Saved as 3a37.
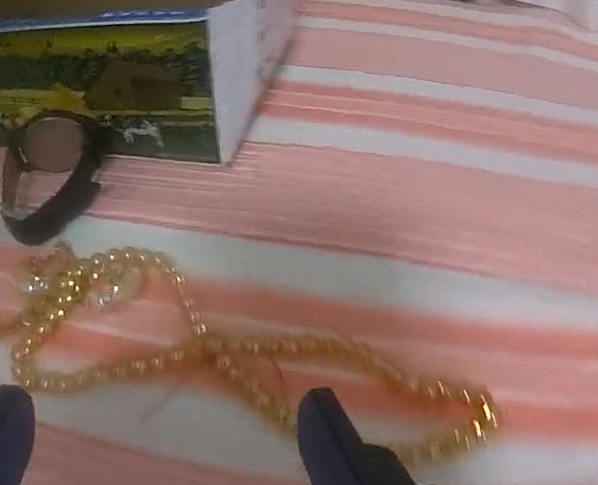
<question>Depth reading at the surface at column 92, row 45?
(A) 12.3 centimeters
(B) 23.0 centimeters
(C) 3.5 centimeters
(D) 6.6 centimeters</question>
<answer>B</answer>
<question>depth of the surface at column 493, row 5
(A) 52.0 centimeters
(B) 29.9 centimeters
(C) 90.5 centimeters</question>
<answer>A</answer>
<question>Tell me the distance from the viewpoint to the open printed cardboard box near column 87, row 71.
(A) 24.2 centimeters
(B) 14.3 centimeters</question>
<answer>A</answer>
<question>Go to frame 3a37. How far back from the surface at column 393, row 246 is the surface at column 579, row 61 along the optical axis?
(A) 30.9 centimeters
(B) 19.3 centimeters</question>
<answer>B</answer>
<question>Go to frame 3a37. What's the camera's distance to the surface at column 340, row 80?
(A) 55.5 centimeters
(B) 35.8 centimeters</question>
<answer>B</answer>
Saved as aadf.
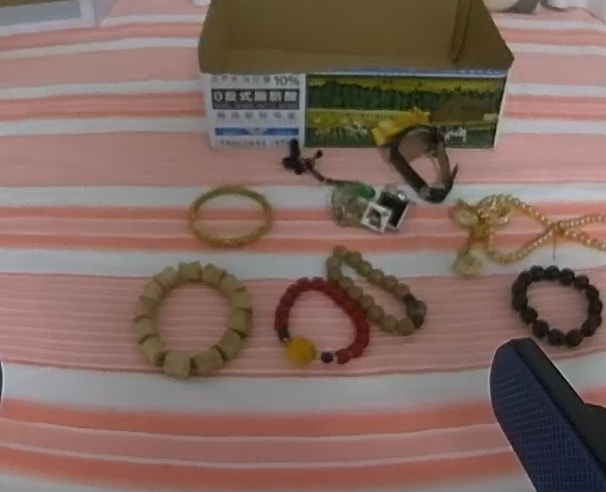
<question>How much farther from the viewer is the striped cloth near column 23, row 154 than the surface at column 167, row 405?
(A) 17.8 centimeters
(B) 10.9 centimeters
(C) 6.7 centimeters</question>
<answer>A</answer>
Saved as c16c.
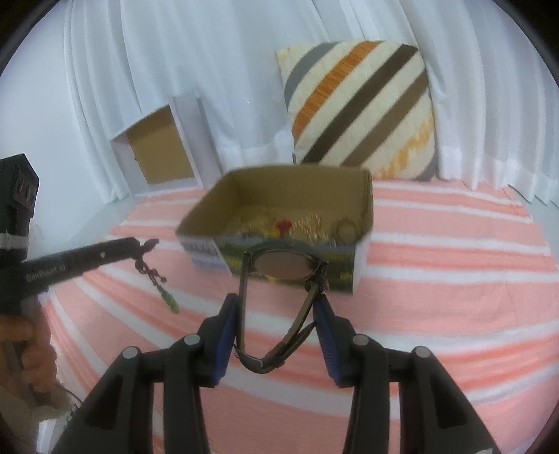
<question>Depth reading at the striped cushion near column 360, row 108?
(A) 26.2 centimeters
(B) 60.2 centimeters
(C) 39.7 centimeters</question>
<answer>C</answer>
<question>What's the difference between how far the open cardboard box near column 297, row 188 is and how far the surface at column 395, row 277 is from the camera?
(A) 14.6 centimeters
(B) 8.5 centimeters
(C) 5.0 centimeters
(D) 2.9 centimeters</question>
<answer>A</answer>
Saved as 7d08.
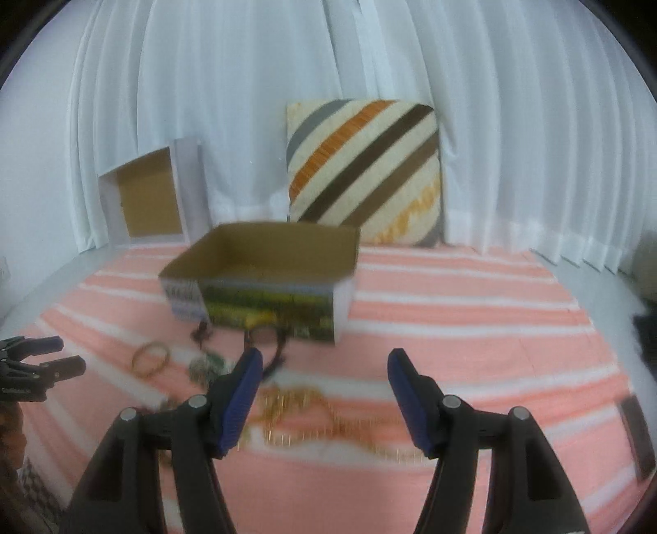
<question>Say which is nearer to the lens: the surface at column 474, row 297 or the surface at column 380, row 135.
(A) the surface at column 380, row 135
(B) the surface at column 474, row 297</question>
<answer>B</answer>
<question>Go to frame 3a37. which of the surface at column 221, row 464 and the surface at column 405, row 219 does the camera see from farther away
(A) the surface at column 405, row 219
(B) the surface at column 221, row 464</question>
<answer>A</answer>
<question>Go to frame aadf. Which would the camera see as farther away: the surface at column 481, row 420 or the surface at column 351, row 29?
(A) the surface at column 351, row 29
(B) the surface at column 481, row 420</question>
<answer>A</answer>
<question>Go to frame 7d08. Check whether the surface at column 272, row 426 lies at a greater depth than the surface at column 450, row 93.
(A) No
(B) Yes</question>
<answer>A</answer>
